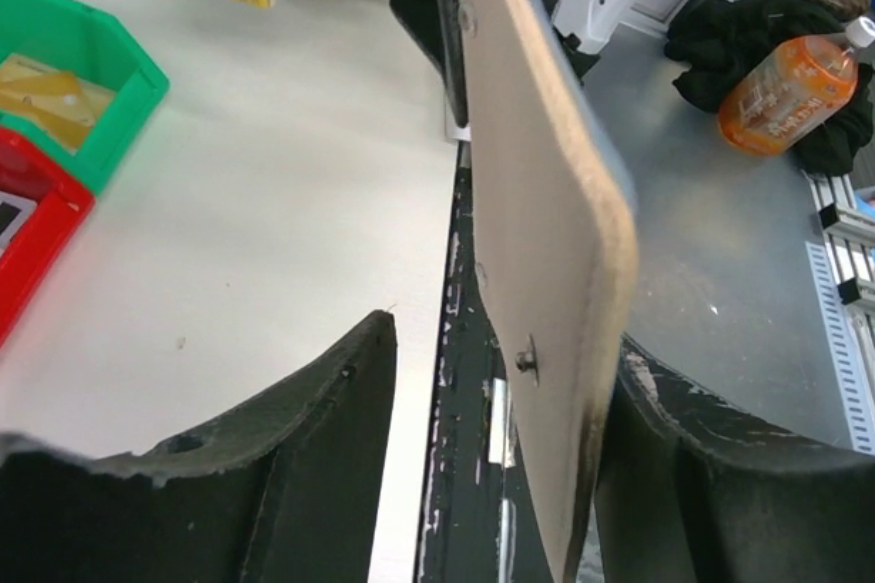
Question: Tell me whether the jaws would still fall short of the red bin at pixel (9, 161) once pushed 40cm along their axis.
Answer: No

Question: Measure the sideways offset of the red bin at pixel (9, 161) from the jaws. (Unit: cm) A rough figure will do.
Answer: Left by 31cm

